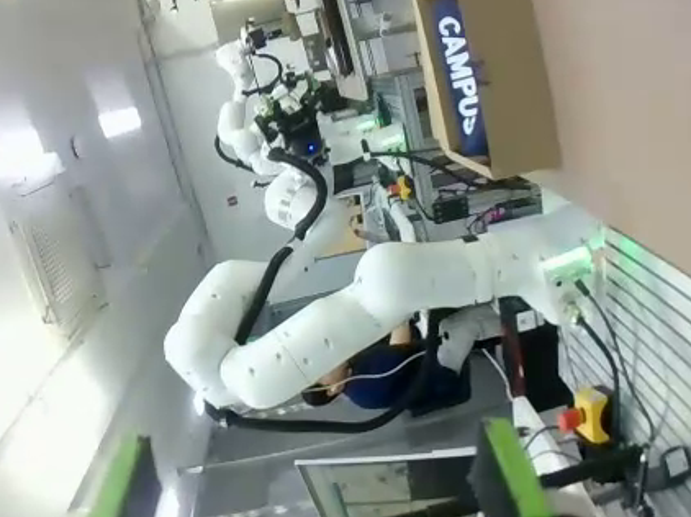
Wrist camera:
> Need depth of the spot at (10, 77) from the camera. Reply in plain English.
The spot at (10, 77) lies at roughly 2.78 m from the camera.
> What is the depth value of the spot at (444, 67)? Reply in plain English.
Along the camera's viewing axis, the spot at (444, 67) is 0.77 m out.
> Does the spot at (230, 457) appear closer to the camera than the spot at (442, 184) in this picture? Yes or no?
no
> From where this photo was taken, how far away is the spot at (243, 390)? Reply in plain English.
The photo places the spot at (243, 390) at a depth of 0.90 m.
